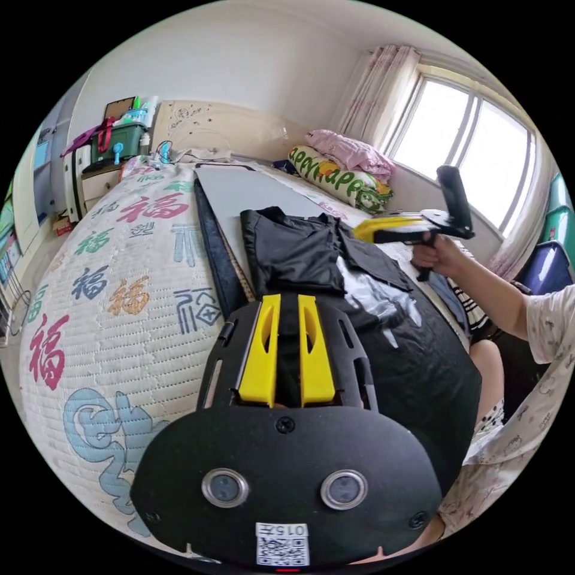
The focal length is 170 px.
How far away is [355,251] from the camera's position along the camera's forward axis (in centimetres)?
53.0

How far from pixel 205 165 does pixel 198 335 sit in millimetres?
1574

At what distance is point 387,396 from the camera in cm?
20.1

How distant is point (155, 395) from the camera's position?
0.146 metres

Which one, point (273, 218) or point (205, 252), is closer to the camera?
point (205, 252)

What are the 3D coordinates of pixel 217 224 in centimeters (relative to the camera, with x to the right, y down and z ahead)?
(-20.3, -19.5, 42.0)

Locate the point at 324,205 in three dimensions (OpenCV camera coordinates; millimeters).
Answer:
(217, -561, 968)

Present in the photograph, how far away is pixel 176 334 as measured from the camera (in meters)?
0.208

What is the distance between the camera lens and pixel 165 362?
0.178 meters

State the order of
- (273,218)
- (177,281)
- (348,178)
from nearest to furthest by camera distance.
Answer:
(177,281) → (273,218) → (348,178)

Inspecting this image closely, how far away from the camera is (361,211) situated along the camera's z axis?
4.829 feet

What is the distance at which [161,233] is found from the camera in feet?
1.125

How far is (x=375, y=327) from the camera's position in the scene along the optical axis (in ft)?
1.006

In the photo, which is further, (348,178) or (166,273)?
(348,178)

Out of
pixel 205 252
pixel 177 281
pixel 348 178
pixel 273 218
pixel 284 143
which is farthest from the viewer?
pixel 284 143

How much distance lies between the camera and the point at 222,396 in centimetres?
5.9

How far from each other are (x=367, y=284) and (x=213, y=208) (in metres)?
0.527

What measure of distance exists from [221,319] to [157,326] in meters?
0.101

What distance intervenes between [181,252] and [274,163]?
2.277m

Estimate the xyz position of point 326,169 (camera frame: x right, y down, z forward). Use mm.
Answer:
(379, -1293, 1434)

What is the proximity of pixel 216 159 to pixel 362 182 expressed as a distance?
1.484m

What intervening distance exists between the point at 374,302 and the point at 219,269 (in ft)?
1.142
